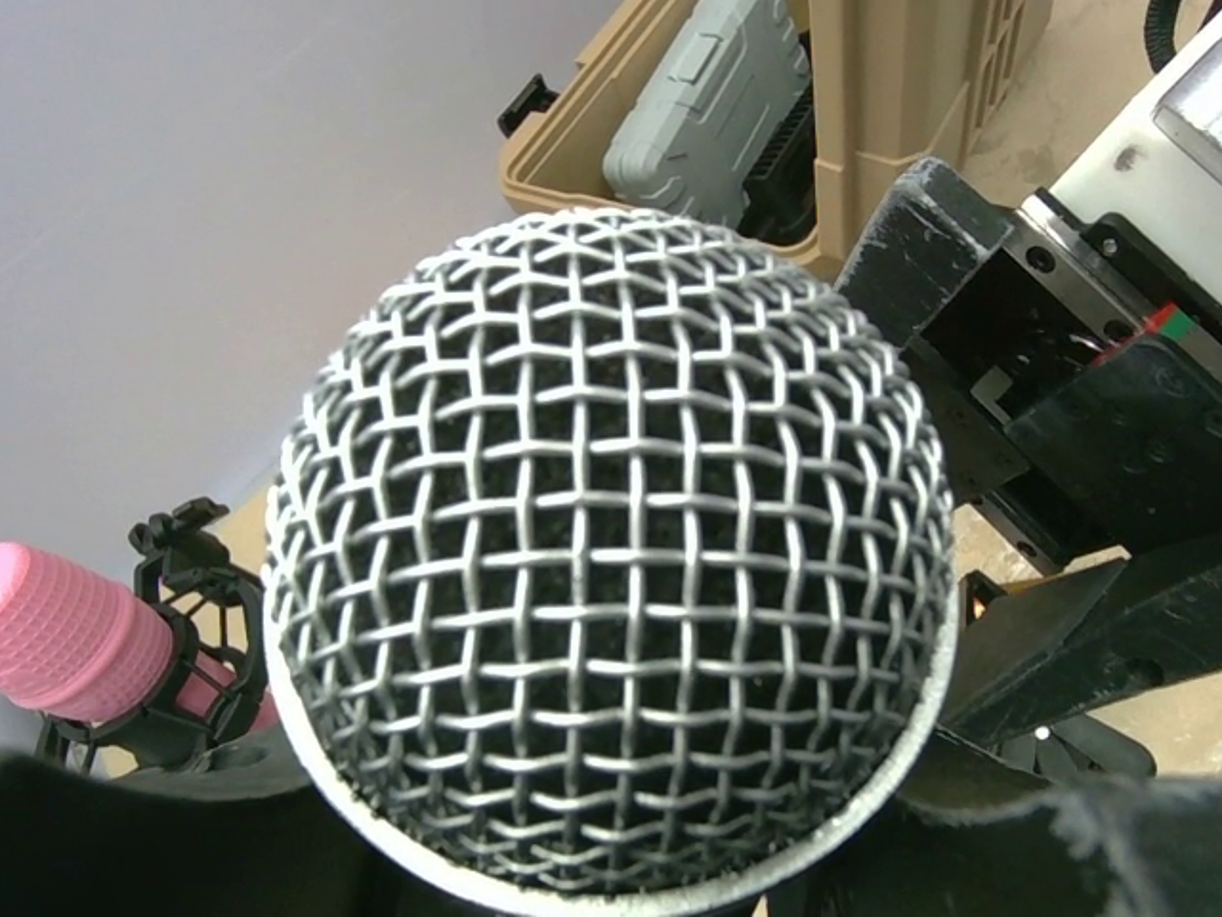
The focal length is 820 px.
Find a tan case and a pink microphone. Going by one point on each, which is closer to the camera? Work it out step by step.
Tan case: pixel (919, 58), depth: about 29.7 cm
Pink microphone: pixel (29, 621), depth: about 24.2 cm
Depths: 24.2 < 29.7
Closer: pink microphone
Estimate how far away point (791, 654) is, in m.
0.06
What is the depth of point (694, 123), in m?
0.56
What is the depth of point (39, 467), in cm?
60.1
